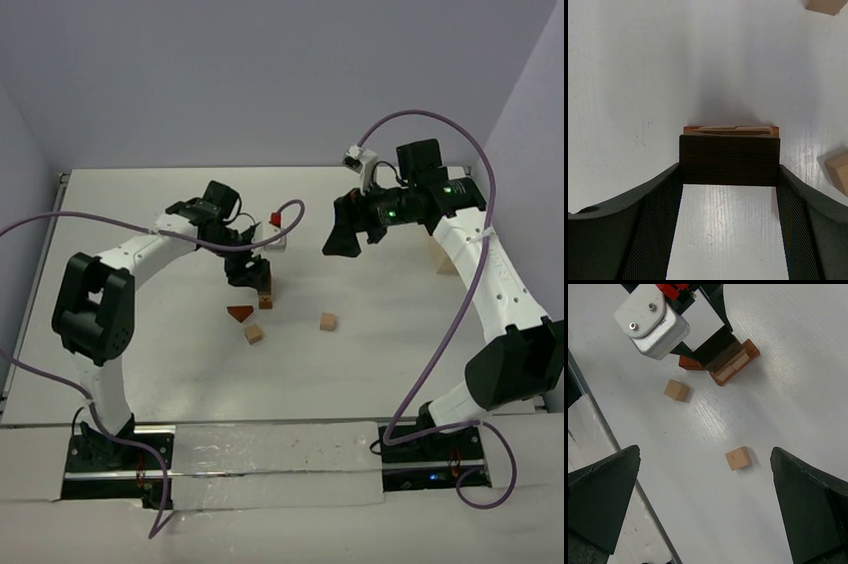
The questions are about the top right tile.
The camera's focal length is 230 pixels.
Query: Give the lateral move that would center the gripper on the dark block located at (729, 160).
Result: 0.001 meters right
